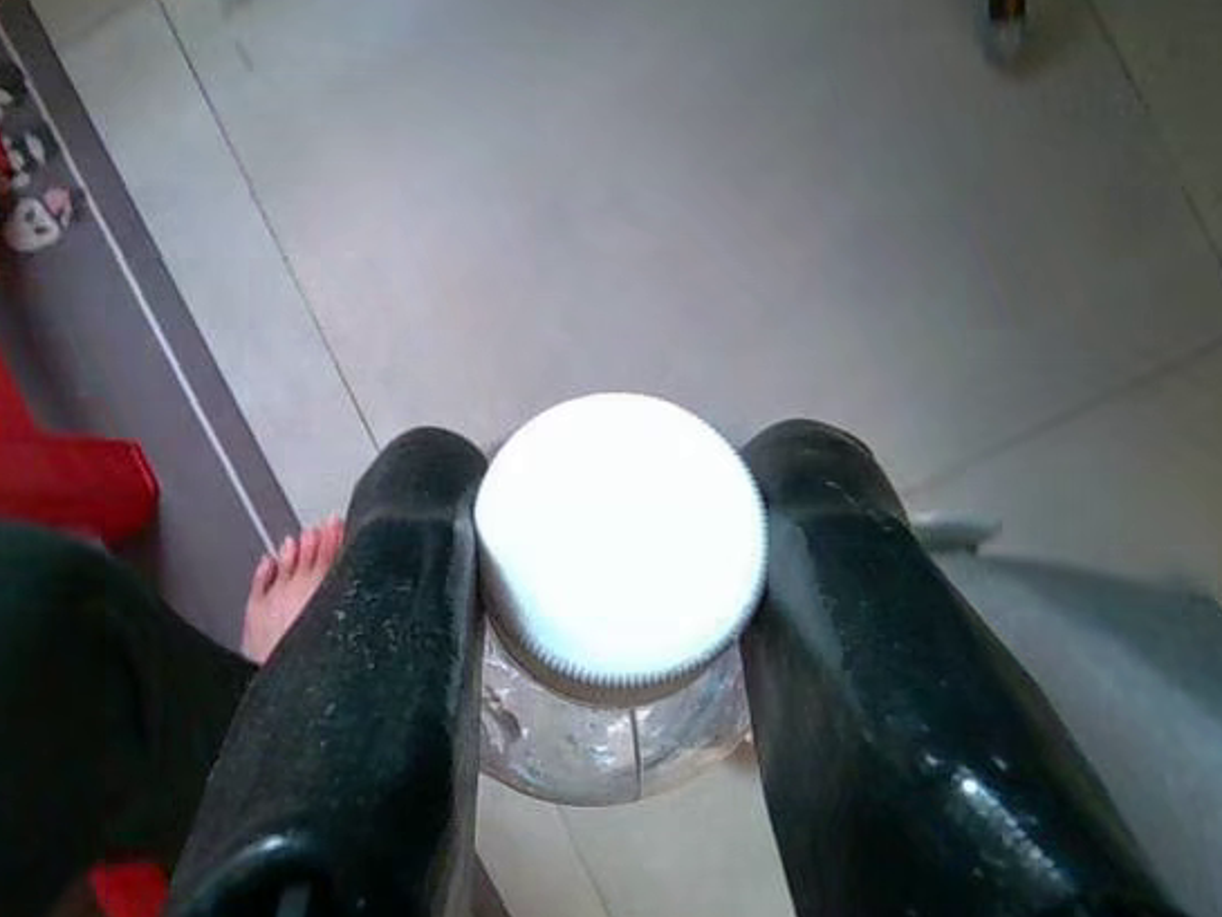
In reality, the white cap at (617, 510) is 2.6 cm wide.
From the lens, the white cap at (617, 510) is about 8.3 cm away.
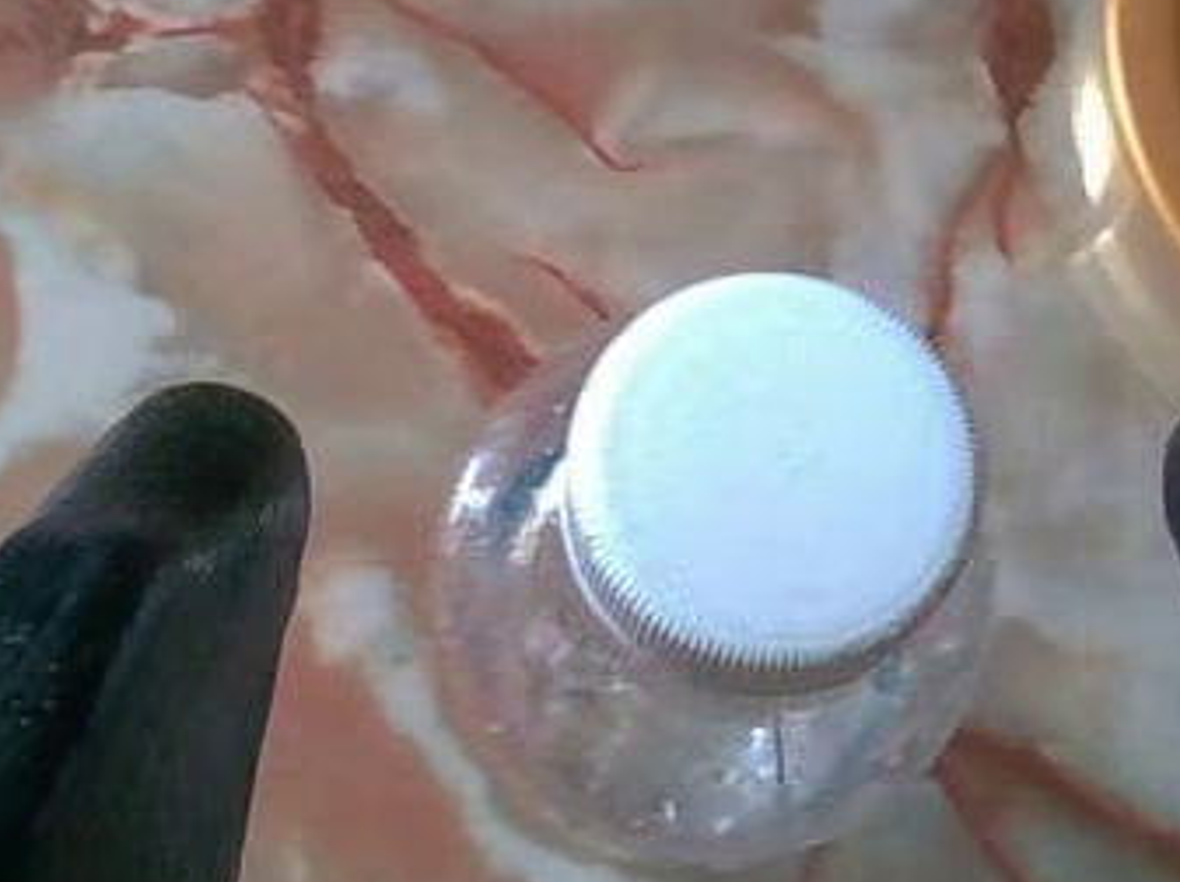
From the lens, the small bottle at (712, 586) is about 9.6 cm away.
